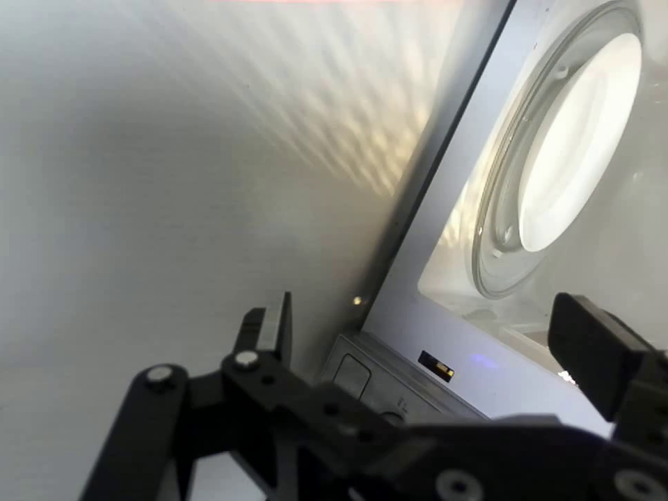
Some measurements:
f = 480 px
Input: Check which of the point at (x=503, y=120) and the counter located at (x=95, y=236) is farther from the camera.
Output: Given the point at (x=503, y=120) and the counter located at (x=95, y=236), the farther one from the lens is the point at (x=503, y=120).
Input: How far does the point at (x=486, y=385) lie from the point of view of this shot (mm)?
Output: From the viewpoint of this photo, the point at (x=486, y=385) is 324 mm away.
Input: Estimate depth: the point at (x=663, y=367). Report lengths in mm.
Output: In this image, the depth of the point at (x=663, y=367) is roughly 113 mm.
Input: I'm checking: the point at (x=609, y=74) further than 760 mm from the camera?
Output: No.
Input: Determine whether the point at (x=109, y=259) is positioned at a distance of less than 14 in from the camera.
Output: Yes.
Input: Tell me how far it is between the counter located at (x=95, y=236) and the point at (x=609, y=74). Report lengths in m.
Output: The counter located at (x=95, y=236) and the point at (x=609, y=74) sit about 0.411 m from each other.
